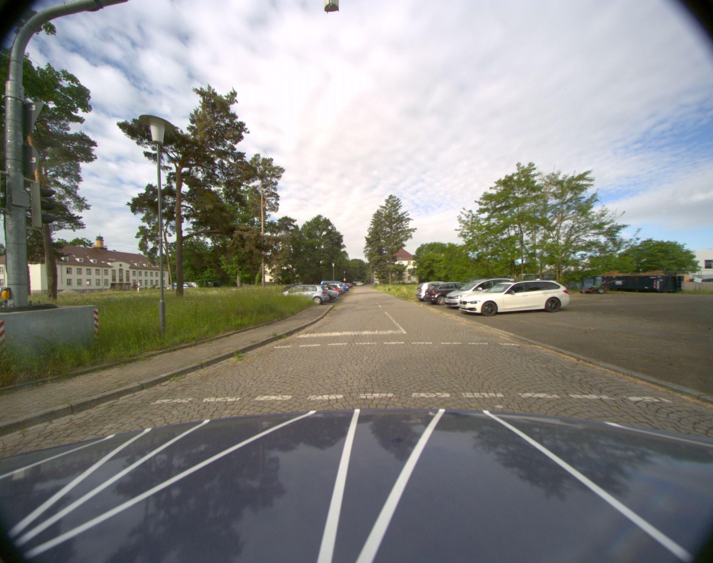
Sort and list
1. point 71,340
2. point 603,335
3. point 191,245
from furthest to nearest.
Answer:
point 191,245 → point 603,335 → point 71,340

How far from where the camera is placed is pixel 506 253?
17.5 meters

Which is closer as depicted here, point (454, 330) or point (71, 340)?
point (71, 340)

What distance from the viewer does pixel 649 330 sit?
733cm

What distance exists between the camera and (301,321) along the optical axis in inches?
422

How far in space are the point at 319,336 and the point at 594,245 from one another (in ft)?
70.9

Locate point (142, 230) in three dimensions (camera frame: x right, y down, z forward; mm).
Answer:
(-46056, -11503, 53583)

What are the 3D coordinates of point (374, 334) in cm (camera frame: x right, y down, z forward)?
(53, 159, 792)

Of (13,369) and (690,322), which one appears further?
(690,322)

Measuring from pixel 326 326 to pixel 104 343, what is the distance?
20.8 ft

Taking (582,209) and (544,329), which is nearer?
(544,329)

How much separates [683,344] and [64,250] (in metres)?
62.5

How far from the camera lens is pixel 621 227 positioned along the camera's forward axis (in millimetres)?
17566

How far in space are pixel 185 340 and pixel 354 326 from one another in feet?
16.8

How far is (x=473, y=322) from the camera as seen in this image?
10186 mm

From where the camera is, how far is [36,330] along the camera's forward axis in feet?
13.9

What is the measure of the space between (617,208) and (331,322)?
2382 cm

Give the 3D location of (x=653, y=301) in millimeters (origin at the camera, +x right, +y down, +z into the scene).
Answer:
(16026, 920, 13591)

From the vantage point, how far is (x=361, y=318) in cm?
1163

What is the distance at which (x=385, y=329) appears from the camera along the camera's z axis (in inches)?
343

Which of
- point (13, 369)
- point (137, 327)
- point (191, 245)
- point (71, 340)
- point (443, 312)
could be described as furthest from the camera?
point (191, 245)

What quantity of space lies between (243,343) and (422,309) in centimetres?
1057

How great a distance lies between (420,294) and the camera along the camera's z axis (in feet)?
61.5
